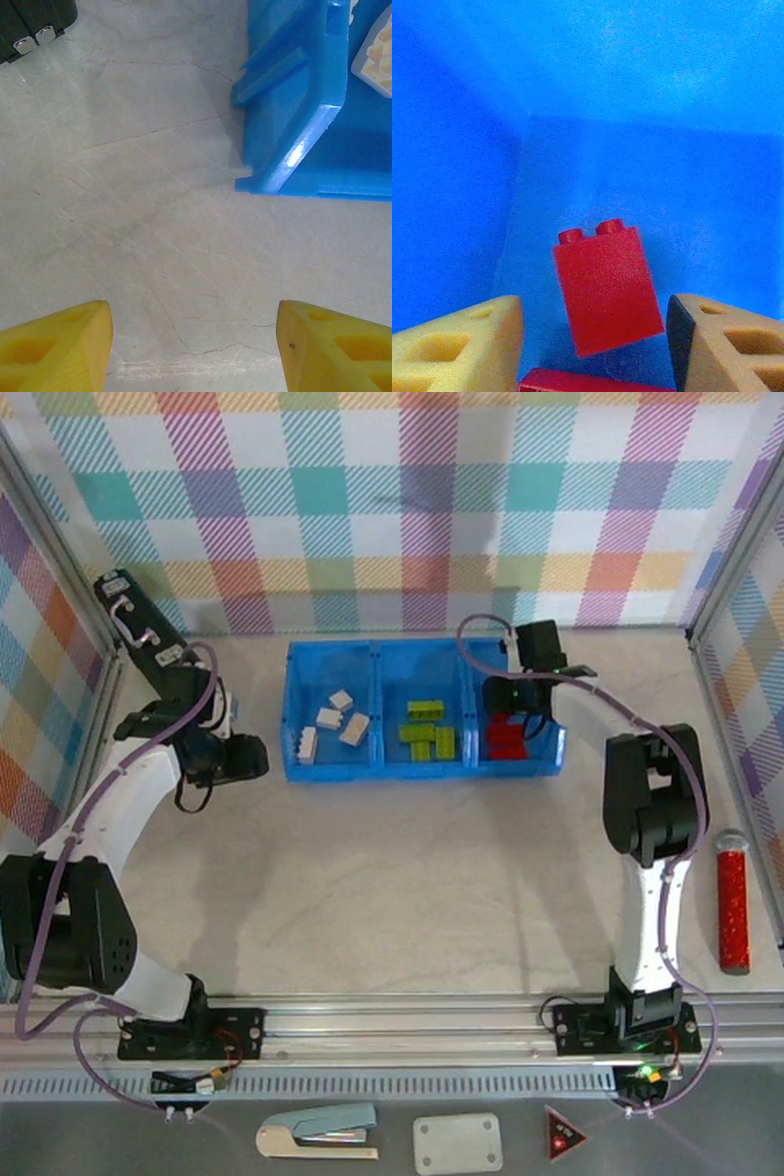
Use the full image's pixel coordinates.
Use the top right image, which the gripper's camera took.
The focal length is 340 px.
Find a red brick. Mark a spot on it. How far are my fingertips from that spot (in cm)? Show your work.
Where the fingertips would meet: pixel (595, 314), depth ≈ 9.3 cm
Red brick: pixel (607, 289), depth ≈ 12.2 cm
Ahead = object depth - fingertip depth = 12.2 - 9.3 = 2.9 cm
Right of the fingertips ≈ 0.5 cm
Down from the fingertips ≈ 0.2 cm
Distance = sqrt(ahead^2 + right^2 + down^2) = sqrt(2.9^2 + 0.5^2 + 0.2^2) = 2.9 cm
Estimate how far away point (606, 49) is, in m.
0.12
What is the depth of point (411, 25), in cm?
8.9
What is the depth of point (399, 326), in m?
0.10
